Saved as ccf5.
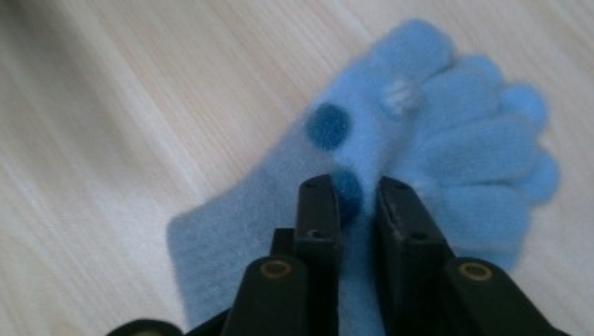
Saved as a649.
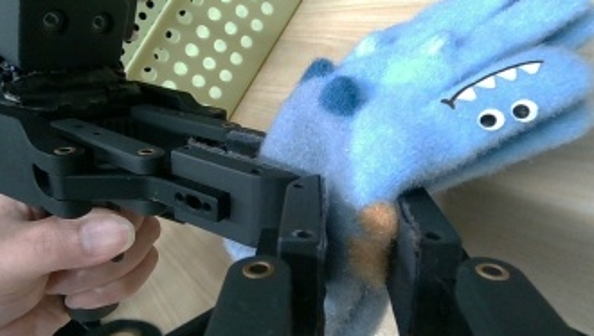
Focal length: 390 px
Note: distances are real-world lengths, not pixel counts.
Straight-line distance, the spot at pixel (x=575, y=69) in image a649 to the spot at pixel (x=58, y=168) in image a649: 13.5 centimetres.
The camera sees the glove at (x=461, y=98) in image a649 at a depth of 8.7 centimetres.
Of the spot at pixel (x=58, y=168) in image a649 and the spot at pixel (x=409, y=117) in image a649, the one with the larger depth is the spot at pixel (x=58, y=168) in image a649.
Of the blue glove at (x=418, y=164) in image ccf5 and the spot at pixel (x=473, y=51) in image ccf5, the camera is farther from the spot at pixel (x=473, y=51) in image ccf5.
